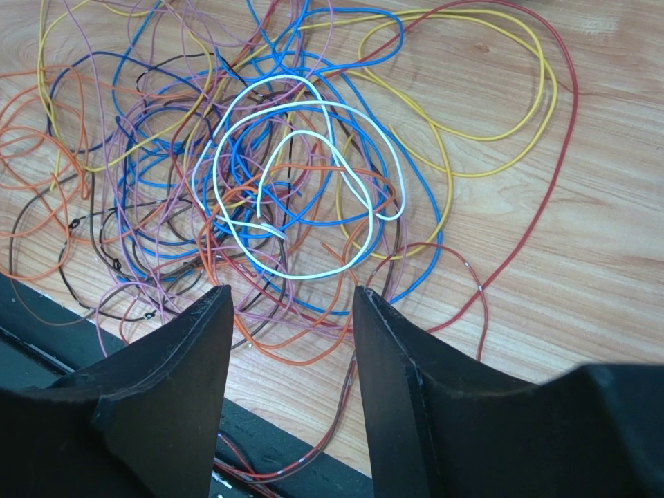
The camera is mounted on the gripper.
Input: camera to pixel (299, 403) distance pls
A: 1.9 in
B: 3.3 in
C: 10.0 in
D: 5.7 in
Output: C: 10.0 in
Input: For this image, determine the depth of pixel (626, 383).
A: 0.1 in
B: 0.3 in
C: 0.7 in
D: 1.4 in
Output: D: 1.4 in
Input: What depth would a depth sensor at the camera report for pixel (530, 297)?
A: 15.4 in
B: 24.2 in
C: 9.9 in
D: 6.3 in
Output: C: 9.9 in
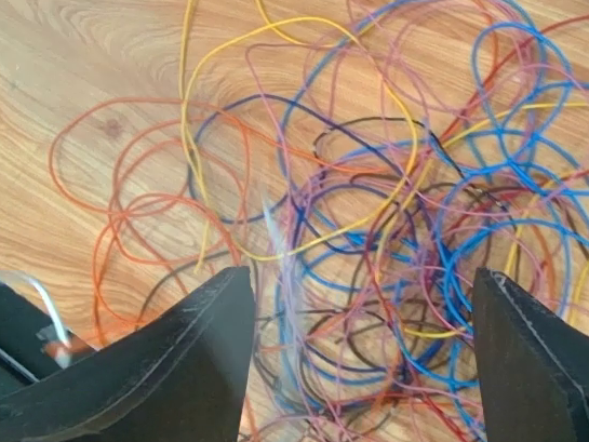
Input: camera to pixel (117, 282) distance pls
A: 75.3 in
B: 35.4 in
C: 16.7 in
Output: C: 16.7 in
Input: For this image, determine the depth of pixel (145, 111).
A: 17.7 in
B: 8.7 in
Output: A: 17.7 in
Input: What depth would a depth sensor at the camera report for pixel (325, 331)?
A: 6.9 in
B: 14.5 in
Output: B: 14.5 in
